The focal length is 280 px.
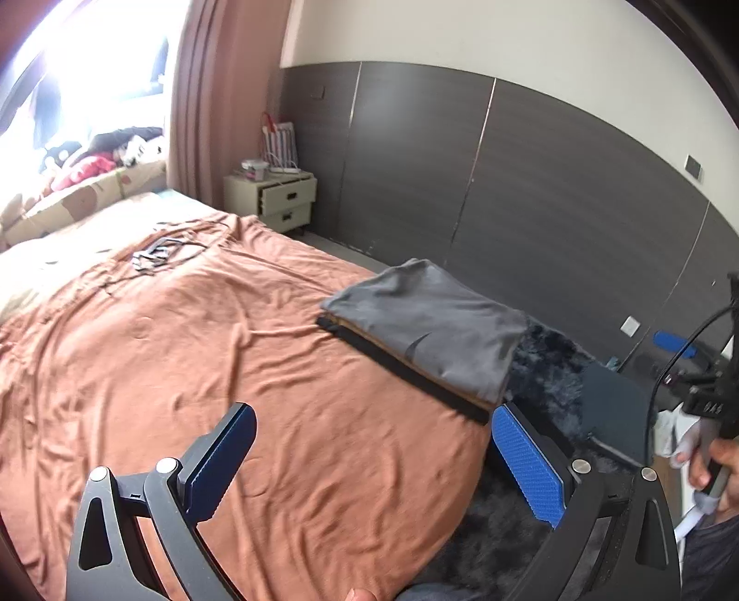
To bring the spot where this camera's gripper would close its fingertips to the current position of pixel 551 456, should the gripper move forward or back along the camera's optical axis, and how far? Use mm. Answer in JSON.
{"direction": "back", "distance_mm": 55}

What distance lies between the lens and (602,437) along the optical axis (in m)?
0.727

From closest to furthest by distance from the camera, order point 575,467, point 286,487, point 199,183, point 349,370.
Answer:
point 575,467, point 286,487, point 349,370, point 199,183

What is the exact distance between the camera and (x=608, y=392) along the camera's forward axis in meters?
0.869

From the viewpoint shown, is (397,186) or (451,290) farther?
(397,186)

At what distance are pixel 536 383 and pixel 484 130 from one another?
1111 mm

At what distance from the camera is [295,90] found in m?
1.252

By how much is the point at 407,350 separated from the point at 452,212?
40.93 inches

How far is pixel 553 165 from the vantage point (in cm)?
88.8

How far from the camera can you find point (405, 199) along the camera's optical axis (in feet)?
4.397

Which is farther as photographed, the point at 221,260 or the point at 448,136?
the point at 448,136

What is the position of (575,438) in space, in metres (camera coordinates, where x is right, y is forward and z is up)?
(0.783, 0.807, -0.450)

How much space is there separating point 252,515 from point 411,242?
139.9cm

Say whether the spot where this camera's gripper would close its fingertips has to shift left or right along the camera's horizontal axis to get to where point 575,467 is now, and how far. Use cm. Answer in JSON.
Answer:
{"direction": "right", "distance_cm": 6.7}

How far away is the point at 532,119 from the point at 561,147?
171 mm

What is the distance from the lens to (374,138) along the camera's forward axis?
1.237m

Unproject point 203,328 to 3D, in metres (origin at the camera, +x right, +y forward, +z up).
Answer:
(-0.311, 0.464, -0.015)

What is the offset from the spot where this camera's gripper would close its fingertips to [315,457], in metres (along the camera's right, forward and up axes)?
(-0.072, 0.204, -0.144)

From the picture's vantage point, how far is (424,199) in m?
1.289

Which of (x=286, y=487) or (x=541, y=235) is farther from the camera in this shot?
(x=541, y=235)

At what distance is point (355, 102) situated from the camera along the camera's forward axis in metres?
1.164

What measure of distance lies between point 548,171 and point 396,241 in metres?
0.870

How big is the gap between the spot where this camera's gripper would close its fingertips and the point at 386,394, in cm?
31.4

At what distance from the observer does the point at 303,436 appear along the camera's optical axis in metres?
0.355

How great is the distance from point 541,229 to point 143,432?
1.456m

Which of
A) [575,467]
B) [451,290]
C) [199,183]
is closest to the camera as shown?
[575,467]

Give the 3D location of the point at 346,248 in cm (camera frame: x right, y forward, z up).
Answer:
(-14.4, 163.7, 42.0)
